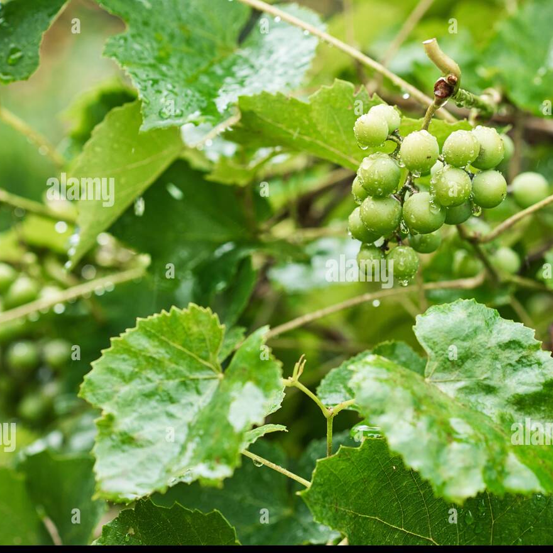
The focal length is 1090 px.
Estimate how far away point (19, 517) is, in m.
0.554
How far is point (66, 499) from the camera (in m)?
0.551
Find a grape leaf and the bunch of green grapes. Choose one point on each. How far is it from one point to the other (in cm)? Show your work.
Grape leaf: at (425, 517), depth ≈ 42.0 cm
Bunch of green grapes: at (436, 204), depth ≈ 41.2 cm
Offset across the image ≈ 11.9 cm
Depth offset = 42.0 - 41.2 = 0.8 cm
Total distance = √(offset across the image² + depth offset²) = √(11.9² + 0.8²) = 11.9 cm
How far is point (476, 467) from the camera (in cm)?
36.8
